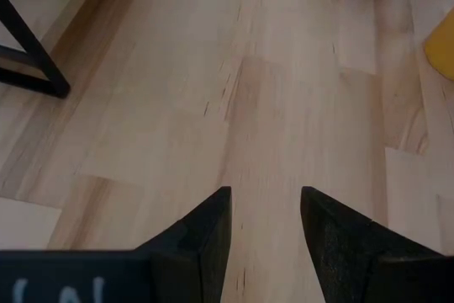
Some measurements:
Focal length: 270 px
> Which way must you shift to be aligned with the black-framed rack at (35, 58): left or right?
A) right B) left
B
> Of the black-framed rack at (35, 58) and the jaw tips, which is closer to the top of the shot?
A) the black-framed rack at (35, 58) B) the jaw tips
A
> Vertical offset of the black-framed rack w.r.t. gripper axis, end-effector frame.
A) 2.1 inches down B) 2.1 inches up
B
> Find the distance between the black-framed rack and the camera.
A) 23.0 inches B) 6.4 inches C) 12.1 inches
B
